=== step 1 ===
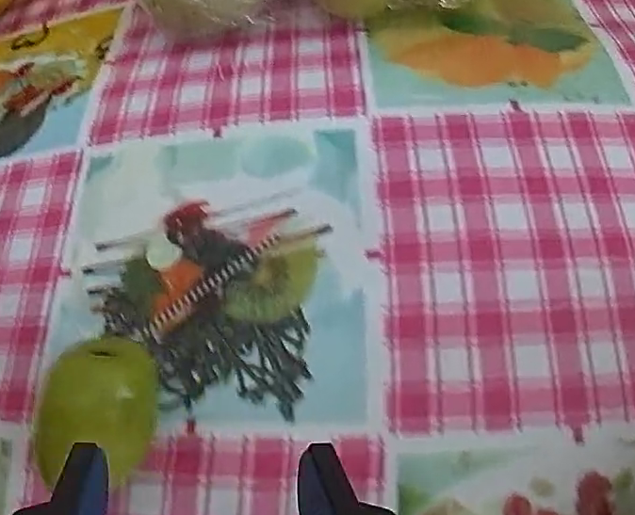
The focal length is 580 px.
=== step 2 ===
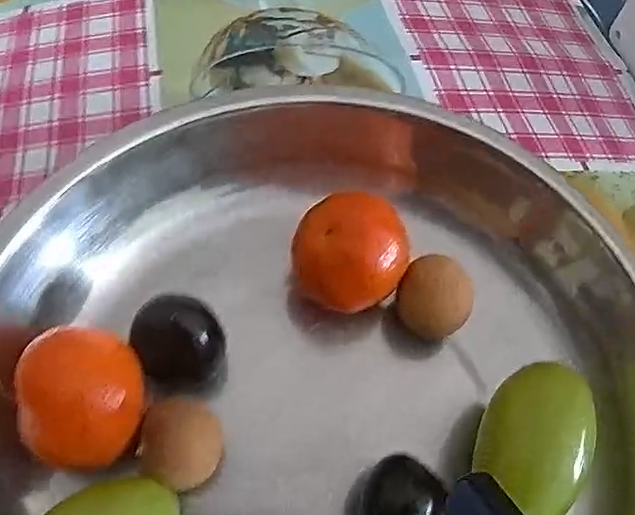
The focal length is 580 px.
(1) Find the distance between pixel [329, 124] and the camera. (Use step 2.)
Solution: 19.7 cm
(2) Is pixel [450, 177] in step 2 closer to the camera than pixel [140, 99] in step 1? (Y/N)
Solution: Y
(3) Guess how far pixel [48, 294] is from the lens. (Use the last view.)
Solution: 16.4 cm
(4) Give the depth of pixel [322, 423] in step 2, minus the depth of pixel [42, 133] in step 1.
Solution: -7.8 cm
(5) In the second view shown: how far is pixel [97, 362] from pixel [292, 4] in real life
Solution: 20.6 cm
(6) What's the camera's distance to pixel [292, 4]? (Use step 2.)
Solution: 26.7 cm
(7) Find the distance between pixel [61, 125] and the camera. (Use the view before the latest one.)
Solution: 25.1 cm
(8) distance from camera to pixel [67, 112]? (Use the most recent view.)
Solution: 22.1 cm
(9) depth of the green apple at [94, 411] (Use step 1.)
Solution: 13.8 cm
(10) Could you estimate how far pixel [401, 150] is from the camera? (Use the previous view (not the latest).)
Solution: 21.9 cm
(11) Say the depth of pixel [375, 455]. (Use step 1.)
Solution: 16.5 cm
